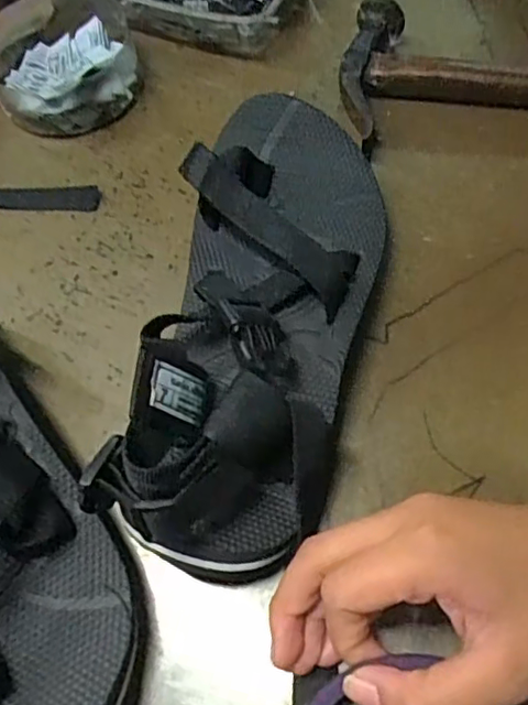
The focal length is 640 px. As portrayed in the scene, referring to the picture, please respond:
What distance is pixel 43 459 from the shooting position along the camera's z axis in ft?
0.953

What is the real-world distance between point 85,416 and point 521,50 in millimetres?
370

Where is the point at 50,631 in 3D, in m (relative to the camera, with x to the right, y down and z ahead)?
(-0.084, 0.110, 0.264)

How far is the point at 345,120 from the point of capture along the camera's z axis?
41.5 centimetres

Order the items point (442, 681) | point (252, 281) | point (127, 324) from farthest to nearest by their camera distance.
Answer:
point (127, 324)
point (252, 281)
point (442, 681)

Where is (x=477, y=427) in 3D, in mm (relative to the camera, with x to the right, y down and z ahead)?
(105, 37, 306)

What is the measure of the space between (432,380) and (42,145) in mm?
301

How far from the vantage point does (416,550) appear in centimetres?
22.2

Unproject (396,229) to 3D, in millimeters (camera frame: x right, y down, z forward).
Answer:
(76, -70, 361)

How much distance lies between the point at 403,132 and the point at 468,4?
145mm

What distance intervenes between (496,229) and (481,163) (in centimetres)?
5.0

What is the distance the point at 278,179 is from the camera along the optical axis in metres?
0.359

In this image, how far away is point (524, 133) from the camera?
389 mm

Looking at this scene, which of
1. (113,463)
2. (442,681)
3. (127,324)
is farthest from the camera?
(127,324)

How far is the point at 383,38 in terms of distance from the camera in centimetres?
42.5

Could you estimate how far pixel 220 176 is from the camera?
31.5 cm

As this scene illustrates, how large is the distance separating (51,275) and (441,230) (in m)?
0.228

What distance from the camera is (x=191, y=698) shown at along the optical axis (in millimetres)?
267

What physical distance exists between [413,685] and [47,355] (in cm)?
24.4

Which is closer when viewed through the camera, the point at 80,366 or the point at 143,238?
the point at 80,366

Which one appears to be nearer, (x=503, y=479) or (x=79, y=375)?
(x=503, y=479)

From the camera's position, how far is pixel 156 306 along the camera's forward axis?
0.364m

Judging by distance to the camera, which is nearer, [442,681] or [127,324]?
[442,681]
